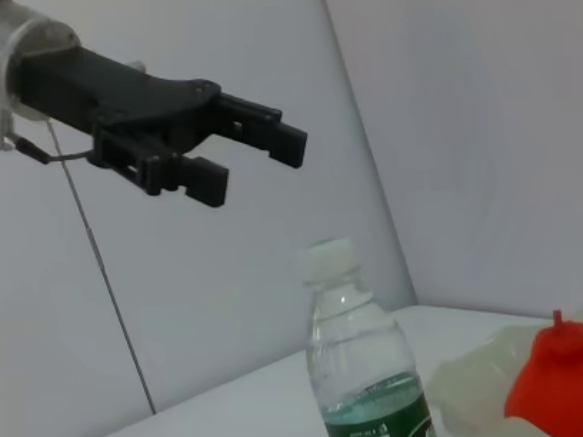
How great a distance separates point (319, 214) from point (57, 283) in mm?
308

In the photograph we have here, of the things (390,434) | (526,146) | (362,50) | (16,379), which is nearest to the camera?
(390,434)

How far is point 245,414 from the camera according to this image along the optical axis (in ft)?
2.676

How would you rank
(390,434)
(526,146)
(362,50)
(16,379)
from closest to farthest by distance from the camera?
(390,434)
(526,146)
(16,379)
(362,50)

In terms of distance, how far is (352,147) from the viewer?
1.034 meters

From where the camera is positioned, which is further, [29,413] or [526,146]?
[29,413]

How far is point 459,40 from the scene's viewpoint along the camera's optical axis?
0.815 meters

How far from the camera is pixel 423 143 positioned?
0.925 meters

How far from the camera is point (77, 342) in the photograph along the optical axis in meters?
0.898

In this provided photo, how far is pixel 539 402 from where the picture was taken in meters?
0.524

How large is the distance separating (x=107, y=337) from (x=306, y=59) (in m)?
0.389

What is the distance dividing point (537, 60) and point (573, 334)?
0.916 ft

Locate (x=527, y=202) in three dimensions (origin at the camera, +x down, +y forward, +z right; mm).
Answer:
(-15, 799, 217)

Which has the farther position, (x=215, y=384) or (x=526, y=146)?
(x=215, y=384)

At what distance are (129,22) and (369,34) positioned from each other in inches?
10.11

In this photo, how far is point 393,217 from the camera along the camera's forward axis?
1.038 meters

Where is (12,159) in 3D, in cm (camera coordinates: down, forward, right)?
(-5.9, 87.4, -28.0)

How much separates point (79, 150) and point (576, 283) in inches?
19.94

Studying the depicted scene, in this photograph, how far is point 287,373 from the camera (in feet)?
2.984

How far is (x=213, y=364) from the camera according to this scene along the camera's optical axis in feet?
3.141

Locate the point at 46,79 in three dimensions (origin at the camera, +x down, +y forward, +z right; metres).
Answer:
(-0.073, 0.459, -0.128)

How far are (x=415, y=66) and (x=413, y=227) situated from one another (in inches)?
7.80
